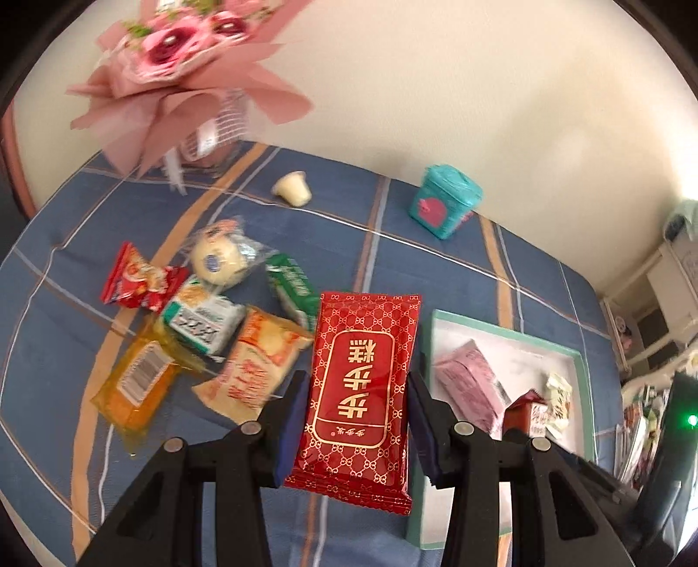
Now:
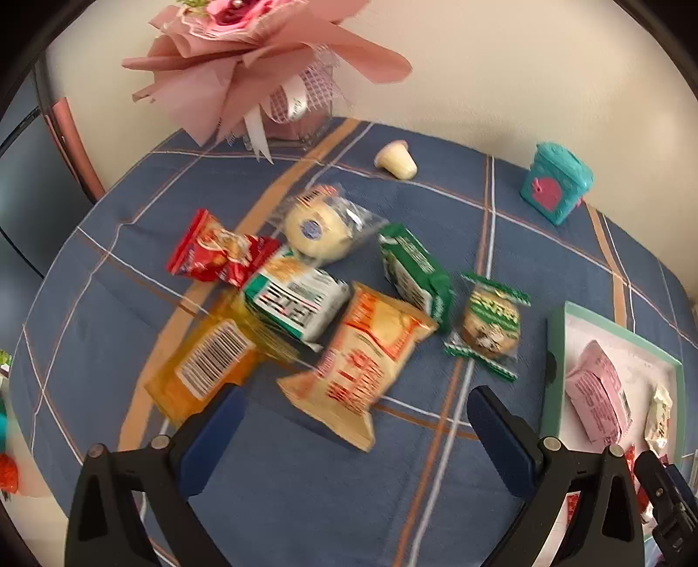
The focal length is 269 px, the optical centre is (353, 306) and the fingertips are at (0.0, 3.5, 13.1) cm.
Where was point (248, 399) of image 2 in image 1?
[171, 403]
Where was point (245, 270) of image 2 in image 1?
[162, 297]
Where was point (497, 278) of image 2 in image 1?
[373, 292]
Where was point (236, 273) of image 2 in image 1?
[155, 301]
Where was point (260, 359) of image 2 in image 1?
[178, 371]
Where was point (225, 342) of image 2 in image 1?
[151, 359]
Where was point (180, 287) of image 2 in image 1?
[111, 312]
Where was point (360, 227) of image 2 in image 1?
[253, 257]
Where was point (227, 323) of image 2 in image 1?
[152, 344]
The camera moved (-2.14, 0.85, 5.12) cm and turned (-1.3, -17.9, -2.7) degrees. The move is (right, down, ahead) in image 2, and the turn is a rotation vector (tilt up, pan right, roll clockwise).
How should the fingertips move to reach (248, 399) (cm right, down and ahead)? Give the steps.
In image 1: (171, 403)
Lens distortion: too large to triangulate
Estimated depth ≈ 17.5 cm
Right of the camera ≈ -7.6 cm
Down from the camera ≈ 6.7 cm
From the fingertips = (right, down, depth) - fingertips = (-7.6, 6.7, 17.5) - (0.0, 3.5, 13.1) = (-7.6, 3.2, 4.4) cm
Between the fingers? no
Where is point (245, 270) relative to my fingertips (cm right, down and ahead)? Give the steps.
In image 1: (162, 297)
Lens distortion: too large to triangulate
Estimated depth ≈ 19.8 cm
Right of the camera ≈ -8.4 cm
Down from the camera ≈ -2.8 cm
From the fingertips = (right, down, depth) - fingertips = (-8.4, -2.8, 19.8) - (0.0, 3.5, 13.1) = (-8.4, -6.3, 6.7) cm
Between the fingers? no
